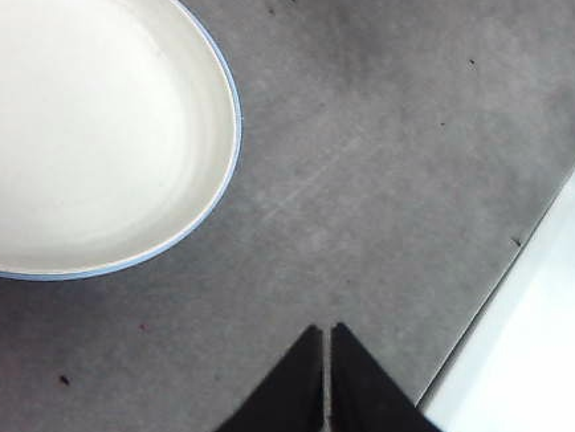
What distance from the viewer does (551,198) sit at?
1.552 feet

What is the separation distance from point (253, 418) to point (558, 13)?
60.2 centimetres

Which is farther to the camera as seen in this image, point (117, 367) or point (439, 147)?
point (439, 147)

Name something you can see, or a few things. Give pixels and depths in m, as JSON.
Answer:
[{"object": "blue plate", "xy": [219, 191], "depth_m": 0.321}, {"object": "white plate", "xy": [40, 90], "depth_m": 0.335}]

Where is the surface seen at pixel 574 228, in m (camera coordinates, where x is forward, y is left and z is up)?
(0.473, -0.231, -0.010)

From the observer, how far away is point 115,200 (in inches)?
12.88

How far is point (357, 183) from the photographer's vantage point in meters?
0.405

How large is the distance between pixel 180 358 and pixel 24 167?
0.126 meters

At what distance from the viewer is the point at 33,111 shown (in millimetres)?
329

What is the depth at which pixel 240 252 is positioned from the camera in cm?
35.6

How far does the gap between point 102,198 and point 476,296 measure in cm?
25.0

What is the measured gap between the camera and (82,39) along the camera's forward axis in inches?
13.94

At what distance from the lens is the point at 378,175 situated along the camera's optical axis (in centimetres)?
41.4

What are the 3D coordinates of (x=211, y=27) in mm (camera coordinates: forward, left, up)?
(403, 51, 126)

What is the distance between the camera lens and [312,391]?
0.096 metres

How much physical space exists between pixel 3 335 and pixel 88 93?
137 mm

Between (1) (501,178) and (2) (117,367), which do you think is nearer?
(2) (117,367)

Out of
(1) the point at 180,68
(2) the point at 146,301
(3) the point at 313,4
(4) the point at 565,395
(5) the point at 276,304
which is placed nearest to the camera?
(2) the point at 146,301
